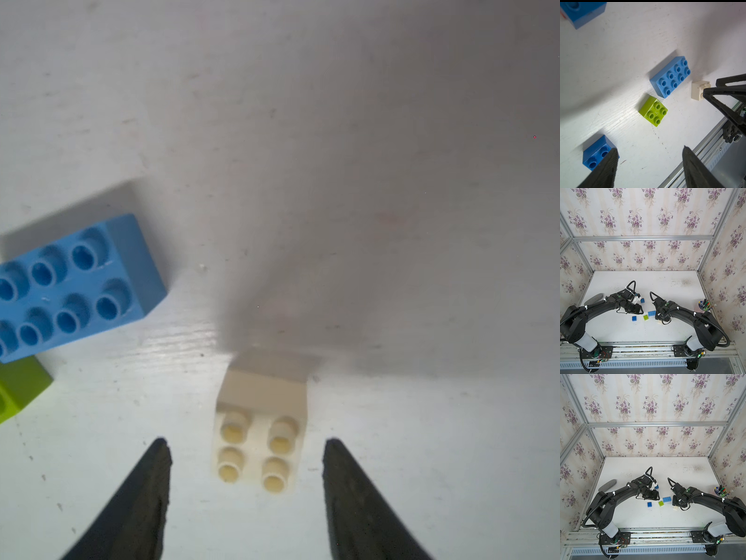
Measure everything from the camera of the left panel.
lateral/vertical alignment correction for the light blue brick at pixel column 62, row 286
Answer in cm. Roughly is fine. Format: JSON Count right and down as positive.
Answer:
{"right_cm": -6, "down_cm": -4}
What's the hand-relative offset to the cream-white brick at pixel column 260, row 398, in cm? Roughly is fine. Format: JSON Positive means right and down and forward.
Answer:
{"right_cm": 1, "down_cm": 0, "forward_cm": 2}
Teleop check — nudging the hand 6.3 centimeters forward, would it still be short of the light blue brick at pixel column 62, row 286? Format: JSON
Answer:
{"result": false}
